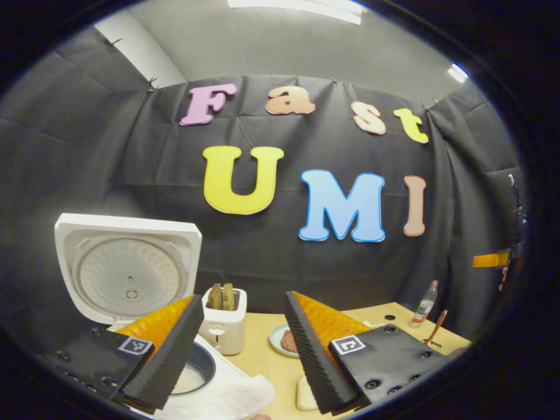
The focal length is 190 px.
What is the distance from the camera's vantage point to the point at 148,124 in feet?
2.48

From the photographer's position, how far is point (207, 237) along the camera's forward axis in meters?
0.72

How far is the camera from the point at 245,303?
0.49 metres

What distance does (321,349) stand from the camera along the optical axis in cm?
6.6

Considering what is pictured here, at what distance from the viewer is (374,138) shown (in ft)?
2.62

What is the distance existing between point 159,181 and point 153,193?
69mm

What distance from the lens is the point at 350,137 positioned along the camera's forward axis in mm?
794

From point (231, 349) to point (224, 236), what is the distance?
484 mm

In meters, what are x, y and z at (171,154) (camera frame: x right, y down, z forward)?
(-0.500, -0.307, 0.751)

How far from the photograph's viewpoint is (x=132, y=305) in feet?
0.77

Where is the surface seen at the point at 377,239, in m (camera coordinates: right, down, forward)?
(0.436, 0.142, 0.749)

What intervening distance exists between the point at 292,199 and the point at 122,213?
31.77 inches

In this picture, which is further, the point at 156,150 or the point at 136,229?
the point at 156,150

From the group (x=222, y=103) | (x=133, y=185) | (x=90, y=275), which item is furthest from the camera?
(x=222, y=103)

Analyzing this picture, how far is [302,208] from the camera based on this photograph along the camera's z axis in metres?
0.76

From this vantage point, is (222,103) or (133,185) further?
(222,103)

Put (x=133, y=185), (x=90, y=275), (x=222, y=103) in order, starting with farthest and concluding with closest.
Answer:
(x=222, y=103), (x=133, y=185), (x=90, y=275)

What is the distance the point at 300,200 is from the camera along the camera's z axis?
0.76 meters

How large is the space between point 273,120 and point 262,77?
16.37 inches

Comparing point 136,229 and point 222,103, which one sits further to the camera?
point 222,103

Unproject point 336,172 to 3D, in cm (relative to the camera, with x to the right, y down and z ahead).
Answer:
(24.7, -18.0, 77.5)

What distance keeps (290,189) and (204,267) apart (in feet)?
1.69

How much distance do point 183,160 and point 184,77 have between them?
2.19 m
